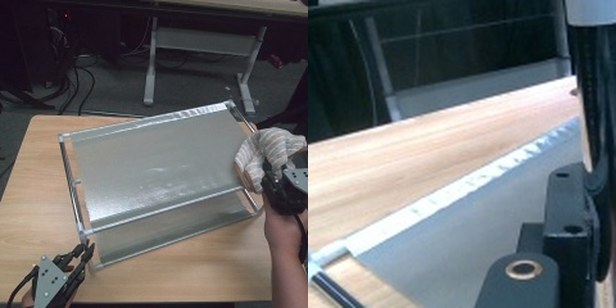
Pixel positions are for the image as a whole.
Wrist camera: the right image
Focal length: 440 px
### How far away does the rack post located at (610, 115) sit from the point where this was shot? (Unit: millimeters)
83 millimeters or so.

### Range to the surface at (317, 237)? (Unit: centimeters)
The depth is 37.0 centimeters.

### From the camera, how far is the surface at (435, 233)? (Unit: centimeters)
Close to 34.1 centimeters.

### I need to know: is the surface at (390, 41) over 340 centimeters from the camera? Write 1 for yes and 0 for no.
0

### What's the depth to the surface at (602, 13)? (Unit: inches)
I'd estimate 3.1 inches.

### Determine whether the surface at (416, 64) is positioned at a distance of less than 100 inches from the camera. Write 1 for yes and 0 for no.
1

